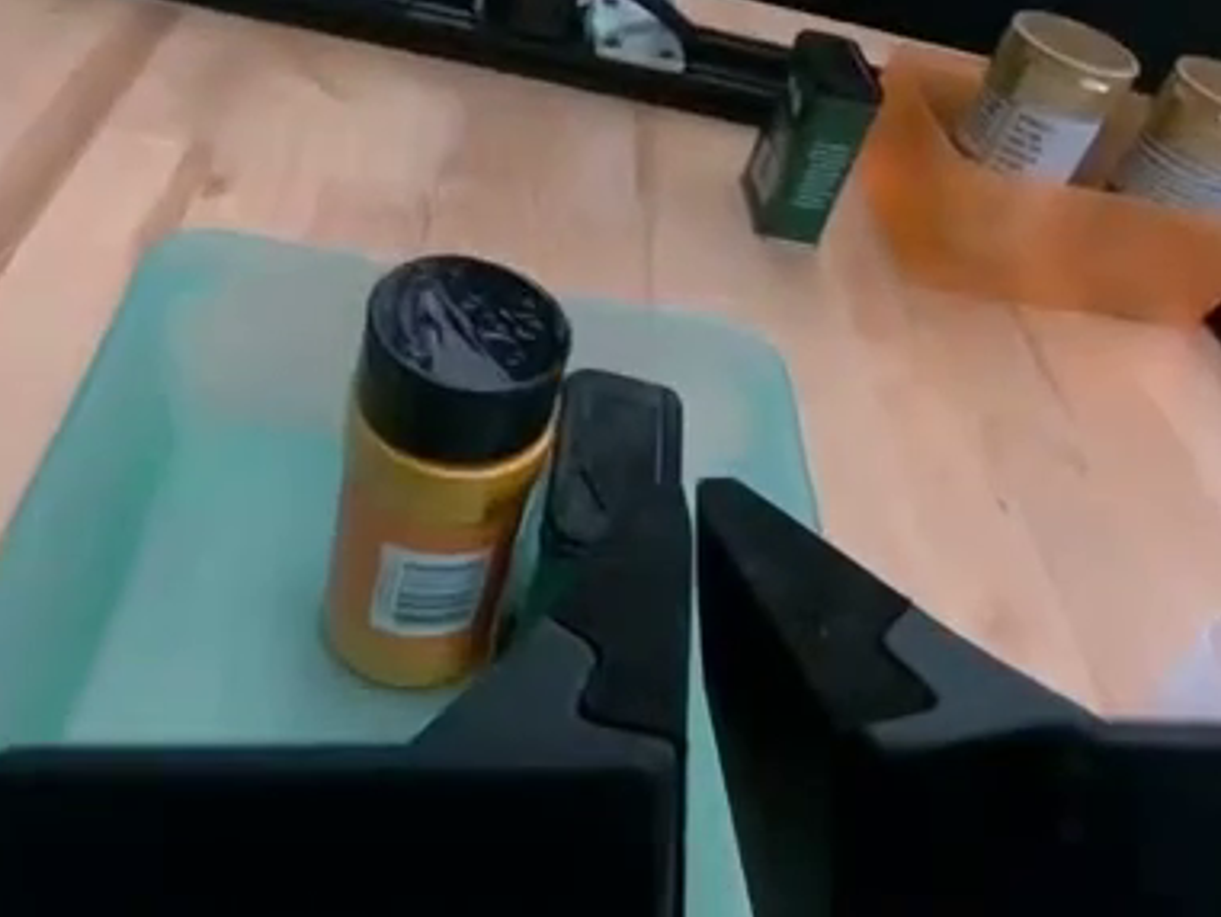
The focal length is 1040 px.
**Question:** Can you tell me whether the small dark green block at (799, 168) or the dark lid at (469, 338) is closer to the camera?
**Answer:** The dark lid.

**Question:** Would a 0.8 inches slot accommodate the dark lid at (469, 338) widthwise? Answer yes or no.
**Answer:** No.

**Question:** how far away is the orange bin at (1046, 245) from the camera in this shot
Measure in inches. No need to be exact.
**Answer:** Approx. 19 inches.

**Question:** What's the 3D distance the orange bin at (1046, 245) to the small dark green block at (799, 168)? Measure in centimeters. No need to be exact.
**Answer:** Approx. 12 centimeters.

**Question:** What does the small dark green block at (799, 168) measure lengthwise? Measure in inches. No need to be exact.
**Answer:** Approx. 4 inches.

